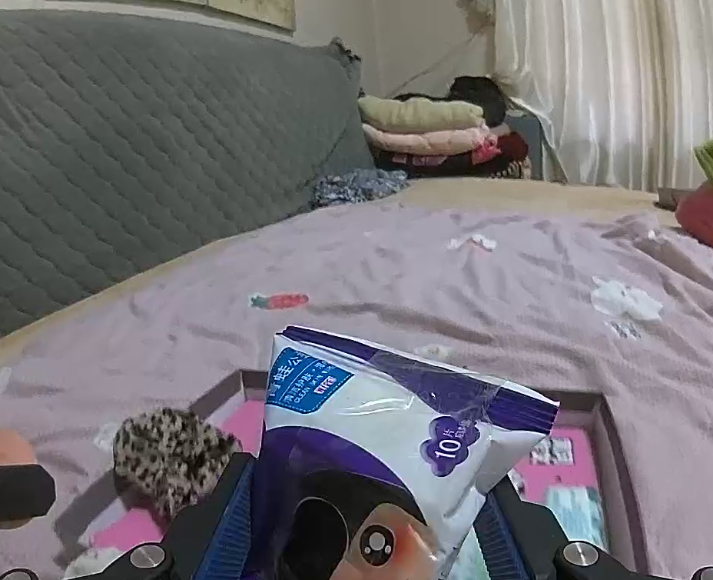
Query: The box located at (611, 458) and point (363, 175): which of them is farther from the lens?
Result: point (363, 175)
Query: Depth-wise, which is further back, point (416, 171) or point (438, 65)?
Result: point (438, 65)
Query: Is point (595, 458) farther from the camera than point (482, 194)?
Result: no
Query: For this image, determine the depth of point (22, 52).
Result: 59.9 cm
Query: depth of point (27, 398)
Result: 39.1 cm
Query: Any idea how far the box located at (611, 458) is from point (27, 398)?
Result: 51.8 cm
